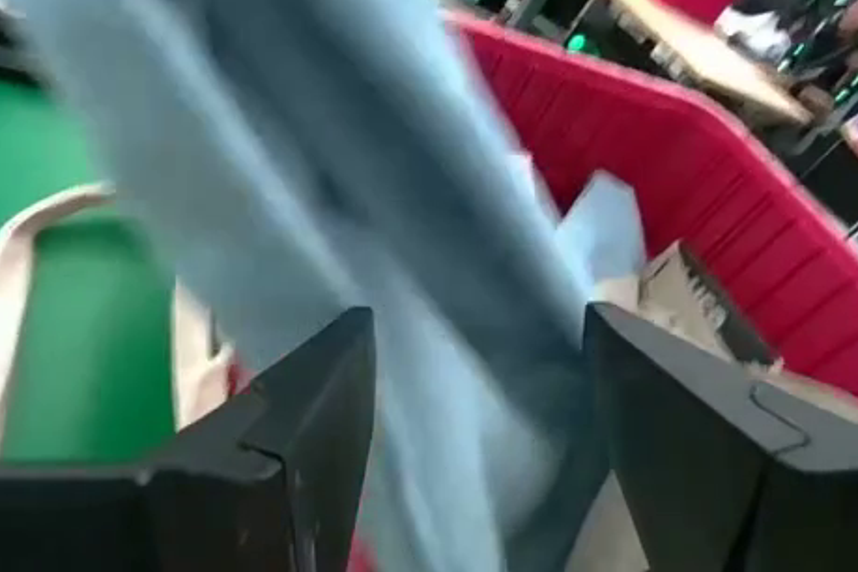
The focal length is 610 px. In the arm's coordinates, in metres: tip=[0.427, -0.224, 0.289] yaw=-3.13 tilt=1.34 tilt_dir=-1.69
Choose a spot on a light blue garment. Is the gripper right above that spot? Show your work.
Light blue garment: at (285, 144)
Going straight down, the gripper lands: below the image
Error right in the image ≈ -0.044 m
Error up in the image ≈ 0.034 m
Image right, in the arm's axes = (cos(yaw), sin(yaw)) = (cos(-3.13), sin(-3.13)) = (-1.000, -0.012)
Image up, in the arm's axes = (-sin(yaw), cos(yaw)) = (0.012, -1.000)
Move = error right * image right + error up * image up = -0.044 * (-1.000, -0.012) + 0.034 * (0.012, -1.000) = (0.044, -0.033) m
New position = tip + move = (0.427, -0.224) + (0.044, -0.033) = (0.471, -0.257) m
Length of the move = sqrt(0.044^2 + (-0.033)^2) = 0.055 m
Lined up (within 0.02 m)? 0.055 >= 0.02, so no
